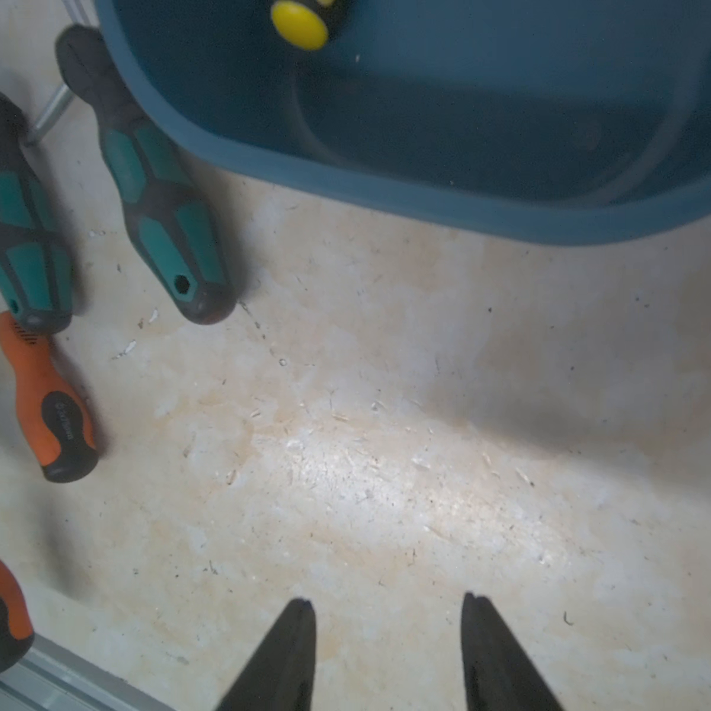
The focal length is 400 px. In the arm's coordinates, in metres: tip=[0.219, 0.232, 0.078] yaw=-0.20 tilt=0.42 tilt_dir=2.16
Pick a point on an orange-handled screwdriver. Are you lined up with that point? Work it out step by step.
Orange-handled screwdriver: at (55, 423)
Going straight down, the gripper lands at: (444, 486)
Gap right in the image ~ -0.181 m
Gap up in the image ~ 0.013 m
Image right, in the arm's axes = (cos(yaw), sin(yaw)) = (cos(-0.20), sin(-0.20)) = (0.980, -0.199)
Image up, in the arm's axes = (-sin(yaw), cos(yaw)) = (0.199, 0.980)
Move = gap right * image right + gap up * image up = -0.181 * (0.980, -0.199) + 0.013 * (0.199, 0.980) = (-0.175, 0.049) m
Goal = tip + move = (0.219, 0.232) + (-0.175, 0.049) = (0.044, 0.281) m
Length of the move = sqrt((-0.175)**2 + 0.049**2) = 0.182 m
Lined up (within 0.02 m)? 0.182 >= 0.02, so no
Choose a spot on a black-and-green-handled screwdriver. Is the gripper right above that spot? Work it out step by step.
Black-and-green-handled screwdriver: at (28, 262)
Going straight down, the gripper lands at: (444, 486)
Gap right in the image ~ -0.177 m
Gap up in the image ~ 0.082 m
Image right, in the arm's axes = (cos(yaw), sin(yaw)) = (cos(-0.20), sin(-0.20)) = (0.980, -0.199)
Image up, in the arm's axes = (-sin(yaw), cos(yaw)) = (0.199, 0.980)
Move = gap right * image right + gap up * image up = -0.177 * (0.980, -0.199) + 0.082 * (0.199, 0.980) = (-0.157, 0.116) m
Goal = tip + move = (0.219, 0.232) + (-0.157, 0.116) = (0.062, 0.348) m
Length of the move = sqrt((-0.157)**2 + 0.116**2) = 0.195 m
Lined up (within 0.02 m)? 0.195 >= 0.02, so no
